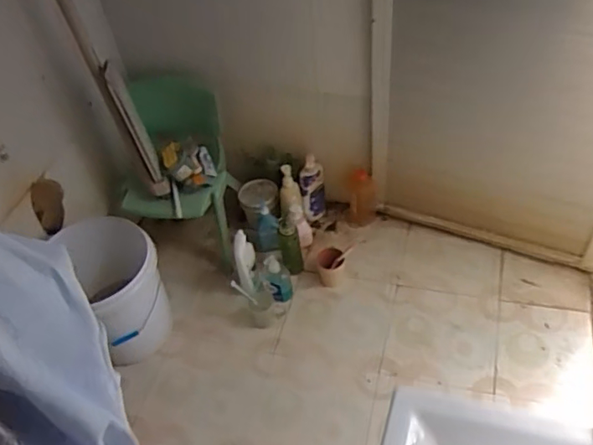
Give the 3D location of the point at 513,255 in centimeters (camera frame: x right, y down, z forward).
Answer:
(65.2, 9.8, 159.6)

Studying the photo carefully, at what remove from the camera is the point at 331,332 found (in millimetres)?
1522

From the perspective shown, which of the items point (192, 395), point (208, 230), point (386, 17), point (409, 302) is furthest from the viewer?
point (208, 230)

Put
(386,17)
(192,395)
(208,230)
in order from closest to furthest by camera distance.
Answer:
(386,17) < (192,395) < (208,230)

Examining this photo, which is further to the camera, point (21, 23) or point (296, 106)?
point (296, 106)

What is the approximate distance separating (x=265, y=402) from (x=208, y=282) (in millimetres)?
429

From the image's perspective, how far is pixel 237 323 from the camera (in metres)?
1.558

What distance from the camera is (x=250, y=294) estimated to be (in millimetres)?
1507

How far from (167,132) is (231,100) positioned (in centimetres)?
22.7

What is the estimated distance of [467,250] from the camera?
64.56 inches

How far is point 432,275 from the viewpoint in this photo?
63.62 inches

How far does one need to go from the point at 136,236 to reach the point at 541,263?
1141 mm

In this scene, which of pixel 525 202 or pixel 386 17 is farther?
pixel 525 202

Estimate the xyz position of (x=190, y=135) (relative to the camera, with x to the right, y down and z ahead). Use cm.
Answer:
(-33.3, -27.4, 175.2)

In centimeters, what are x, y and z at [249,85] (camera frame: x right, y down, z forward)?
(-13.9, -40.9, 164.9)

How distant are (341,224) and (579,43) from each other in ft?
2.780

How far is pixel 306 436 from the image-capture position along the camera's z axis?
132.5 centimetres

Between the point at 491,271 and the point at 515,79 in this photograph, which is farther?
the point at 491,271

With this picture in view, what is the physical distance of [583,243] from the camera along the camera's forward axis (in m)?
1.471

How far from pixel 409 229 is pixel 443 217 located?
4.70 inches

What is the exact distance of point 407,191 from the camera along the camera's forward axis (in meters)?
1.679

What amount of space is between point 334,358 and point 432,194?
0.581 meters

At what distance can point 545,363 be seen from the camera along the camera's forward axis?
1.379 m
